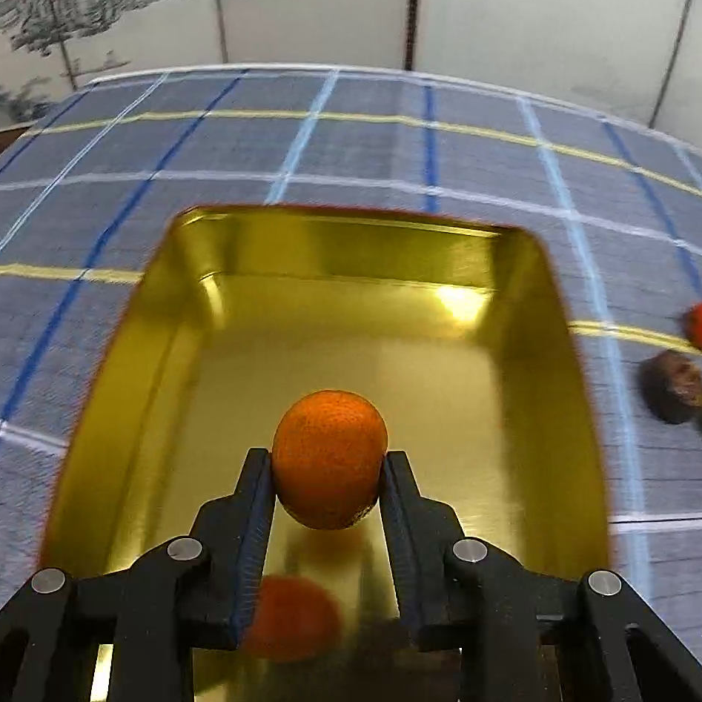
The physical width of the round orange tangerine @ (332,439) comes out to 2.8 centimetres.
